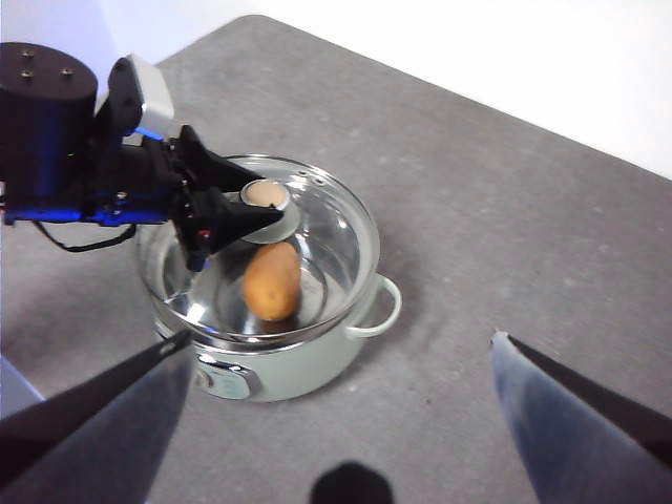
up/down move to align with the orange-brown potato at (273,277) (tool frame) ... Down by 14 cm.
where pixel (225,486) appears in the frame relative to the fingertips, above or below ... Below.
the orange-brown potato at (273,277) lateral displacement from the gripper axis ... Left by 7 cm.
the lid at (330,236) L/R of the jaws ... Left.
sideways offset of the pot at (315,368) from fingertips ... Left by 3 cm.
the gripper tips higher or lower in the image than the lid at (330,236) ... Lower.
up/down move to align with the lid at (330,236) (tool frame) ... Down by 11 cm.
